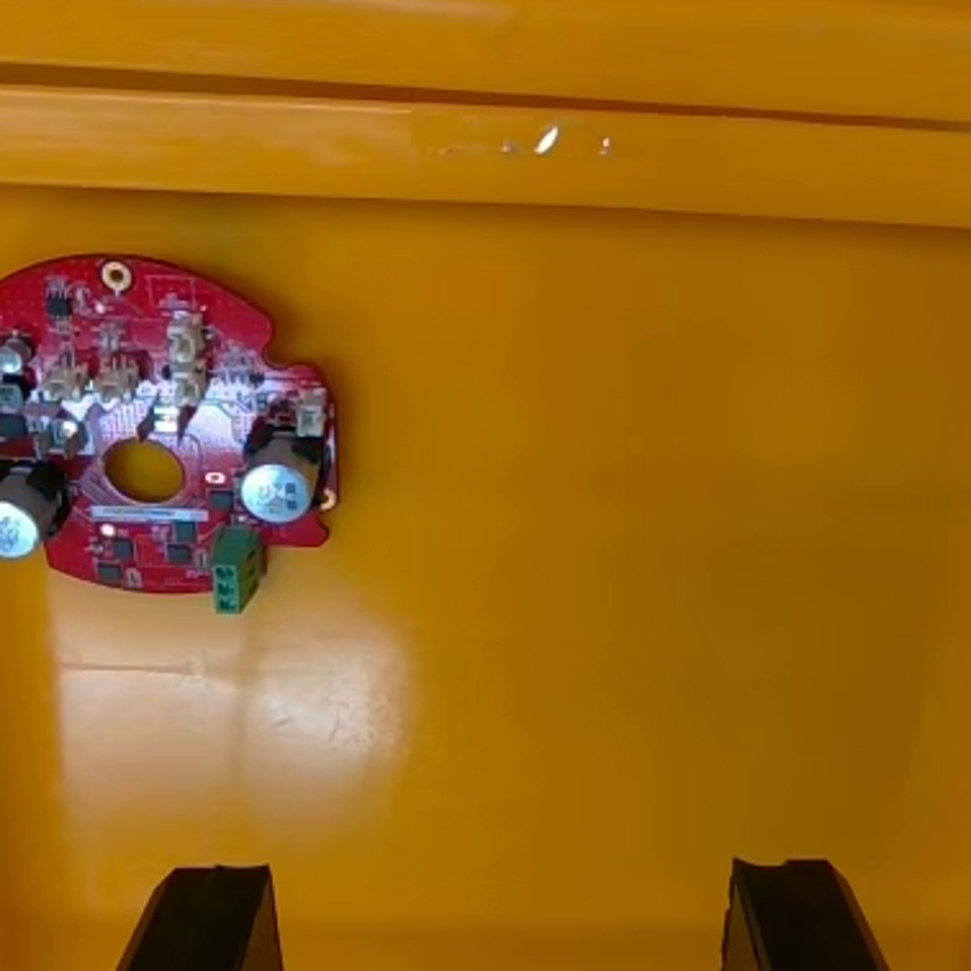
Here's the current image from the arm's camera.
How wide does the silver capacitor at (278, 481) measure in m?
Around 0.018 meters, I'd say.

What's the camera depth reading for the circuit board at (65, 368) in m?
Around 0.222 meters.

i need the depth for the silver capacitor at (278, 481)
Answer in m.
Depth: 0.220 meters.

